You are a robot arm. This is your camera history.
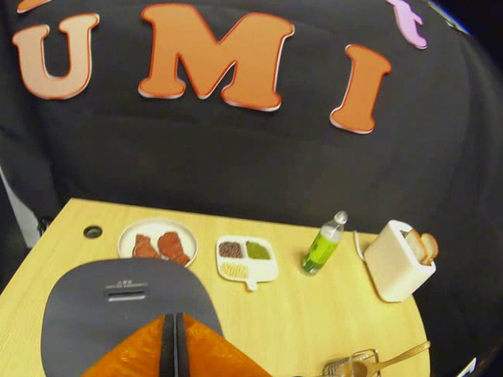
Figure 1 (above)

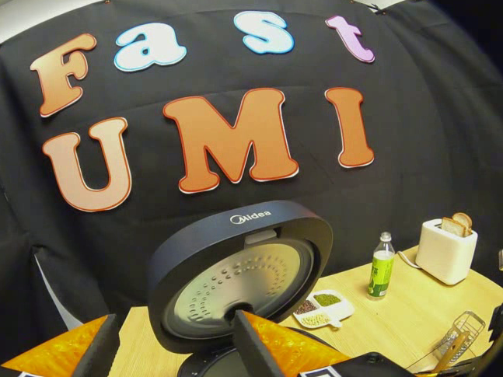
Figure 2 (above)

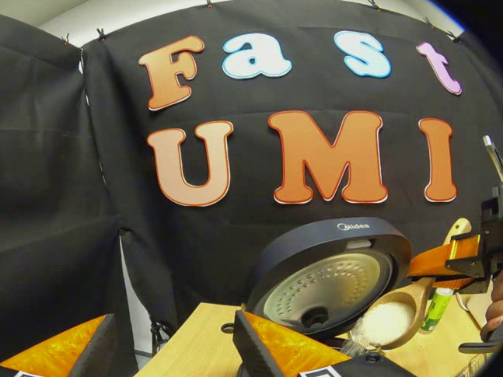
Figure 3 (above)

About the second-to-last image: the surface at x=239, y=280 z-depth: 10.0 inches
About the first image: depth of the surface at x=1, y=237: 25.7 inches
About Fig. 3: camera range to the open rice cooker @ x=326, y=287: 11.7 inches
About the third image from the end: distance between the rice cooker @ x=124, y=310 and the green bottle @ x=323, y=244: 18.1 inches
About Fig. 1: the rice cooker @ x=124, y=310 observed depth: 8.8 inches
